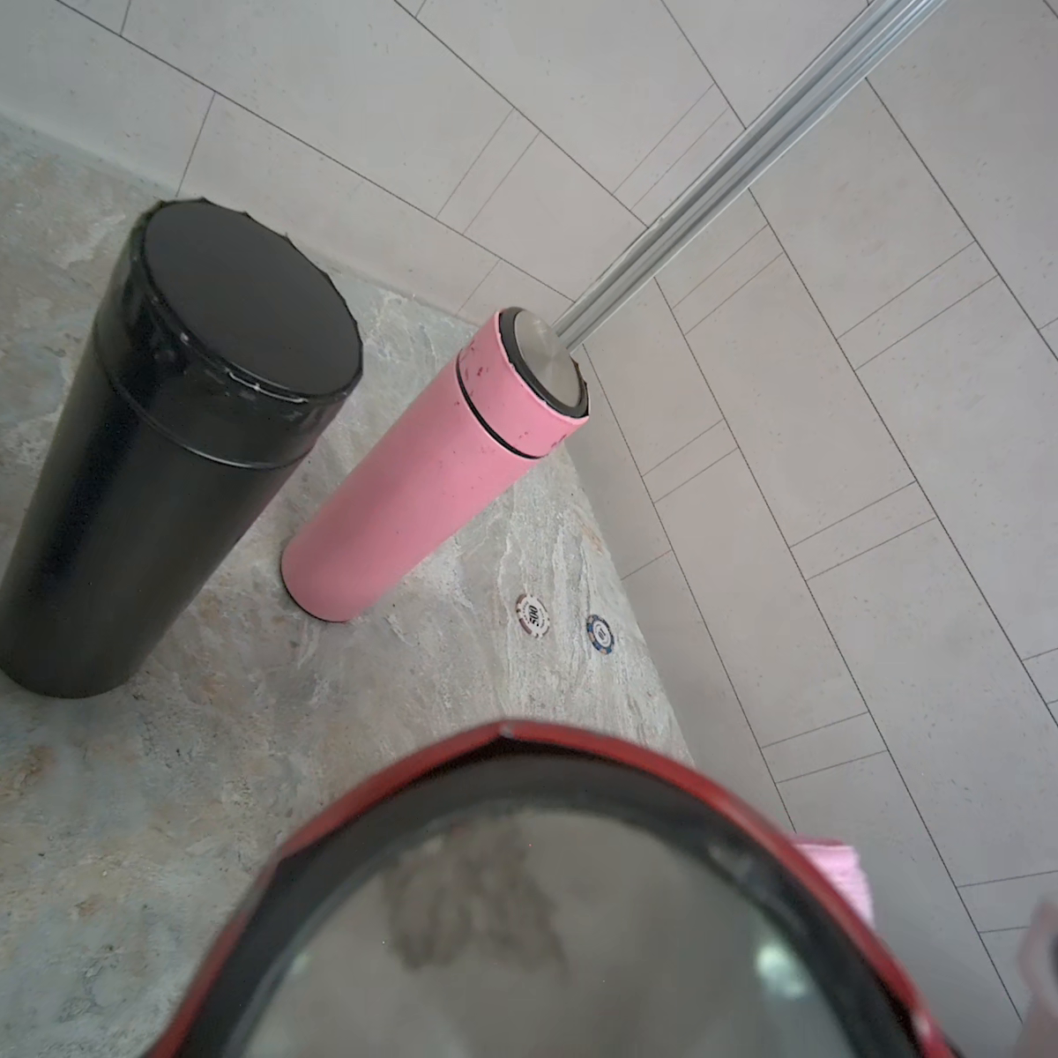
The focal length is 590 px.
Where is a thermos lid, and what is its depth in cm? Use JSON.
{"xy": [232, 350], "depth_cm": 14.6}
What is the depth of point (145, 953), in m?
0.255
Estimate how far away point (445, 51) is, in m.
0.462
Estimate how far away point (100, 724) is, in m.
0.279
